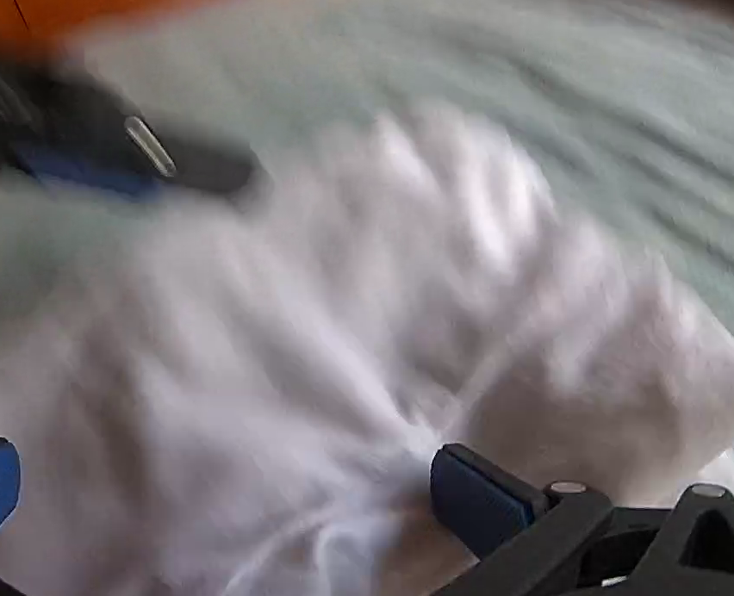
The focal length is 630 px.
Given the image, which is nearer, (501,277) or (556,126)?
(501,277)

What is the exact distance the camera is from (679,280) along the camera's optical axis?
0.25m

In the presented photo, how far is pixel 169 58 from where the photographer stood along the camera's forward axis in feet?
2.06

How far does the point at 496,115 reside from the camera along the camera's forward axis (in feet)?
1.24

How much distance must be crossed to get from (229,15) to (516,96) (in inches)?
18.87

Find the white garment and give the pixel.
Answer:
(294,328)

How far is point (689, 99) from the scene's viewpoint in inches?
14.24

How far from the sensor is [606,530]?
0.09 meters

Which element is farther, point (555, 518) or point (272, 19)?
point (272, 19)

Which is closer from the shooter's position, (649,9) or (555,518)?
(555,518)

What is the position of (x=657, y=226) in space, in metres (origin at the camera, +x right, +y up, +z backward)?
(0.137, 0.032, -0.275)

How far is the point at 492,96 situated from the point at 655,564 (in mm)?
370

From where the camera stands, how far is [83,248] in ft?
1.15

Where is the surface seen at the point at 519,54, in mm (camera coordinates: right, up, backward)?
(123, 181, -454)

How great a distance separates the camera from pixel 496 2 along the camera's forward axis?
1.874 feet

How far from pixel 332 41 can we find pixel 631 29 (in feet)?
0.88

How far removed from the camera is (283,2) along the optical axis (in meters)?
0.72

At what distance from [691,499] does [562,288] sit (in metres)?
0.13
